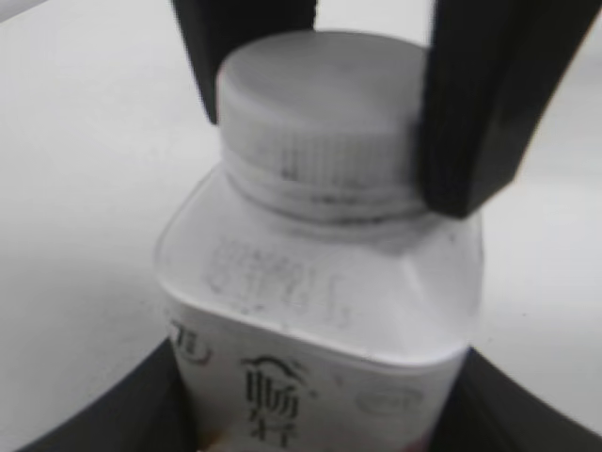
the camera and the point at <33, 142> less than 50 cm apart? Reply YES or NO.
YES
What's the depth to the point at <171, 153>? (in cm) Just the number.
26.7
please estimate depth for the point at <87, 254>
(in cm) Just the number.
20.7
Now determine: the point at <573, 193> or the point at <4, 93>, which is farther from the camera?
point at <4, 93>
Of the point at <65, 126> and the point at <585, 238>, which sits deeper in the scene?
point at <65, 126>
